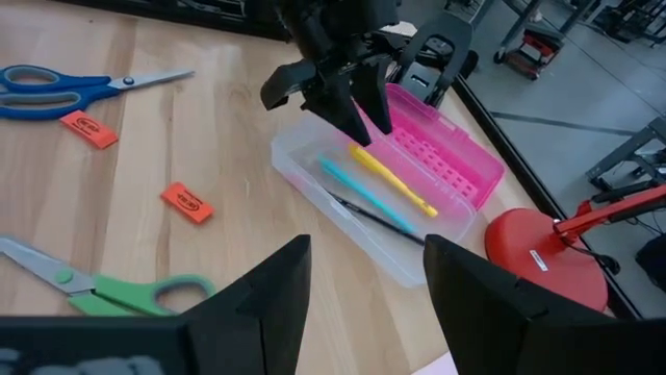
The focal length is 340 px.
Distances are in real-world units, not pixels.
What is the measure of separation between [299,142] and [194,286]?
0.190 meters

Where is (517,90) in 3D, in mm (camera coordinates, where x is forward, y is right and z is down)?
(2955, 1619, -875)

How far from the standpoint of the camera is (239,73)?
458mm

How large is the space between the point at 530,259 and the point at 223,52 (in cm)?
47.8

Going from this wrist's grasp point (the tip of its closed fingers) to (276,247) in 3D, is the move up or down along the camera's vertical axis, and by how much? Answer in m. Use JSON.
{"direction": "down", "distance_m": 0.036}

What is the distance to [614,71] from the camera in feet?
12.350

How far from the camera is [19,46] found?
0.363 metres

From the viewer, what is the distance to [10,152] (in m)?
0.287

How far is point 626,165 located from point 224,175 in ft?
10.605

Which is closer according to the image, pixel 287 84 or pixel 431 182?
pixel 287 84

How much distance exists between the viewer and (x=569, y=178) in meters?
2.281

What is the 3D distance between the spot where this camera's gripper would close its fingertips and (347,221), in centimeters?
21.7

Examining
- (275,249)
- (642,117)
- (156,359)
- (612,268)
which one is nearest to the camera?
(156,359)

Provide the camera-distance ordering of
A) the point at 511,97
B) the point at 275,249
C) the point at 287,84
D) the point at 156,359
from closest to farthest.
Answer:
1. the point at 156,359
2. the point at 287,84
3. the point at 275,249
4. the point at 511,97

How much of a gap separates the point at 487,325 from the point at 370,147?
0.363 metres

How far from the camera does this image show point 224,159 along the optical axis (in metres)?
0.358

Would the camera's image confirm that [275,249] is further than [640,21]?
No

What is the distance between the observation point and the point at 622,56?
4126 mm

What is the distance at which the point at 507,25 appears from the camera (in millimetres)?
3678

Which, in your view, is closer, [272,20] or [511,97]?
[272,20]

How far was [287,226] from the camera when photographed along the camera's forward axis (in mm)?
332

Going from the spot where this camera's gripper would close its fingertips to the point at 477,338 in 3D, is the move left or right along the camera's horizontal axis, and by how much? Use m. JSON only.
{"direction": "right", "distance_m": 0.021}

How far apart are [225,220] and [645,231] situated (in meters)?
2.980

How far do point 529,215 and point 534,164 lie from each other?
2.137 m

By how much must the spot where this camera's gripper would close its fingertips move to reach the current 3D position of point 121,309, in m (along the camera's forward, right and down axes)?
(0.126, -0.161, 0.067)

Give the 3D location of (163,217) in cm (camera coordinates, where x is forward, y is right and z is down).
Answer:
(29.6, -15.1, 2.5)

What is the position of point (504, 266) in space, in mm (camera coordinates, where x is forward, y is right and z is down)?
(374, 189, 86)
